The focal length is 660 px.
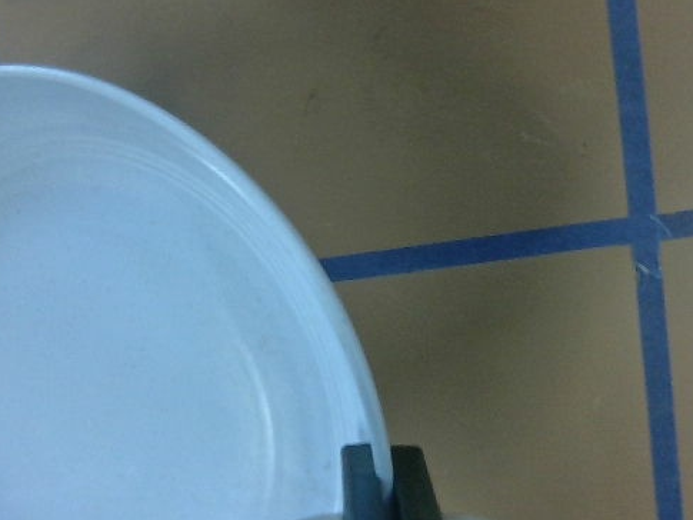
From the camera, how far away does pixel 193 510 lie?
8.00 inches

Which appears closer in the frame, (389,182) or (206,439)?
(206,439)

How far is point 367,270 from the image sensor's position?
0.258 m

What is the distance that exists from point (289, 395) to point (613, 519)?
15.9 cm

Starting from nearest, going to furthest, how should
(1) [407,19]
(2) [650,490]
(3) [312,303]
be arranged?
1. (3) [312,303]
2. (1) [407,19]
3. (2) [650,490]

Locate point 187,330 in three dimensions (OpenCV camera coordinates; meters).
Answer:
(-0.047, 0.021, 0.197)

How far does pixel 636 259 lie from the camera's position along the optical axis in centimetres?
25.1

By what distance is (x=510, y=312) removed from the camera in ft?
0.841

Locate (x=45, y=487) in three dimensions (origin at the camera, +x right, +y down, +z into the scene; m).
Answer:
(-0.095, 0.072, 0.208)

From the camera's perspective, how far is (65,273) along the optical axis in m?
0.197

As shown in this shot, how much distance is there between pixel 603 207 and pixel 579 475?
105mm

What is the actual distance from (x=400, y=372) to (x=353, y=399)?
0.298 ft

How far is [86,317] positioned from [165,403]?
0.035 m

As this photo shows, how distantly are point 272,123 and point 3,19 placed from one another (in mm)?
112

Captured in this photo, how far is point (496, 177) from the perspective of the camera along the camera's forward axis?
0.249m

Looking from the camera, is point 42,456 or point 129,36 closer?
point 42,456

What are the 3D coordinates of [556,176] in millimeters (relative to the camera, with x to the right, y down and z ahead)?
(78, -31, 248)

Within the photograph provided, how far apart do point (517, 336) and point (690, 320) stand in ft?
0.211

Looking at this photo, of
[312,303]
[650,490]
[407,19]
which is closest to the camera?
[312,303]

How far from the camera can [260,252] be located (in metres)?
0.196

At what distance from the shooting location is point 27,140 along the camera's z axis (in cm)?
23.0

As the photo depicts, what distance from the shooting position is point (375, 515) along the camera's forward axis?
0.417 ft

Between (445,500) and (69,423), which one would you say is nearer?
(69,423)
